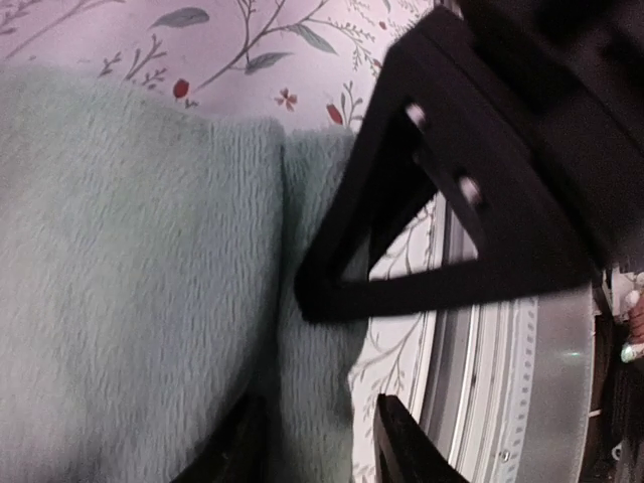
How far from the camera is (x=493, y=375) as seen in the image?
197 millimetres

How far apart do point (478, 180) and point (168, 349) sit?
73mm

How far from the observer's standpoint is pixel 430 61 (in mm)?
62

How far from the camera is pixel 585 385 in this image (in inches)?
16.21

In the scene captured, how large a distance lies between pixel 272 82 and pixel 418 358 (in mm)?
140

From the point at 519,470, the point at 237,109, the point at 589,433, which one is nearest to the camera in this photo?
the point at 237,109

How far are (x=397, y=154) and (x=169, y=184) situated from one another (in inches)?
2.26

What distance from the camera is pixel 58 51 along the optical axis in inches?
3.08

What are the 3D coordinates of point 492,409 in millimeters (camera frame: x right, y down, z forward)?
(116, 116, 190)

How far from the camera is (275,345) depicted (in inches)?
3.40

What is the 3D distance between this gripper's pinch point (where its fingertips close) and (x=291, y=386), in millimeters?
20

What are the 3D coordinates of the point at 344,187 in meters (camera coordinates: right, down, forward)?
(0.007, -0.013, 0.087)

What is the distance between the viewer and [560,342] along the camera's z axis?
312 mm

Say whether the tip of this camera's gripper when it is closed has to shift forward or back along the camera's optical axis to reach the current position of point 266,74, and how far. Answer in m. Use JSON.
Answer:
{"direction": "forward", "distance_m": 0.035}

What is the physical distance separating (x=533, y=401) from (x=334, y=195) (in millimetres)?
283

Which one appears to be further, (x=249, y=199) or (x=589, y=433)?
(x=589, y=433)

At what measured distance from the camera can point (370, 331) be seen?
13.6 centimetres

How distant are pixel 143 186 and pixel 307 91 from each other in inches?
3.62

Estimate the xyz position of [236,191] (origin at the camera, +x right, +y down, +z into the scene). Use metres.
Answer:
(-0.021, -0.012, 0.085)

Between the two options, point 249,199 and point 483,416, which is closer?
point 249,199

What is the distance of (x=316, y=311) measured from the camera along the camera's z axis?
0.308ft

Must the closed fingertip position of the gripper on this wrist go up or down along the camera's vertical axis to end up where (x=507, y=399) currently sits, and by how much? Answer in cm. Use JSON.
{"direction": "down", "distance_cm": 6.6}

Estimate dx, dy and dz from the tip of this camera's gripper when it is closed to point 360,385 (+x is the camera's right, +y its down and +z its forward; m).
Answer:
(0.016, 0.008, 0.034)

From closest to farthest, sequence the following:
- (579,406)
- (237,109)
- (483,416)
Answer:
(237,109), (483,416), (579,406)

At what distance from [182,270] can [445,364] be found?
0.17 metres

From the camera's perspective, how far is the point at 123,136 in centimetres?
7.6

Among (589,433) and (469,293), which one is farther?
(589,433)
